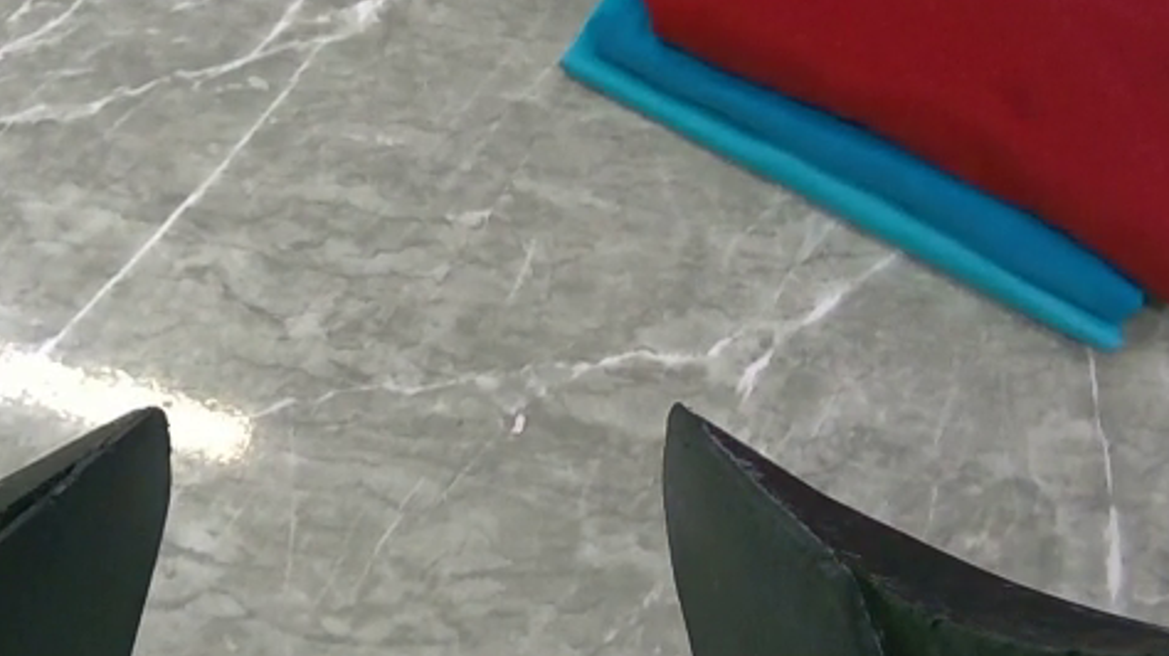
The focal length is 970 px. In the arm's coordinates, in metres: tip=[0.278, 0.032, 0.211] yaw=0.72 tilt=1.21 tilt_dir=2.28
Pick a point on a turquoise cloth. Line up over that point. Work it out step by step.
Turquoise cloth: pixel (982, 242)
Spot straight below the gripper: (426, 554)
Offset right in the picture ≈ 0.207 m
Offset up in the picture ≈ 0.110 m
Picture right, in the arm's axes = (cos(yaw), sin(yaw)) = (cos(0.72), sin(0.72)) = (0.752, 0.659)
Picture up, in the arm's axes = (-sin(yaw), cos(yaw)) = (-0.659, 0.752)
Move = offset right × picture right + offset up × picture up = 0.207 × (0.752, 0.659) + 0.110 × (-0.659, 0.752) = (0.083, 0.219) m
Goal = tip + move = (0.278, 0.032) + (0.083, 0.219) = (0.361, 0.251) m
Length of the move = √(0.083² + 0.219²) = 0.234 m
Lined up to begin with (within 0.02 m)? 0.234 ≥ 0.02, so no
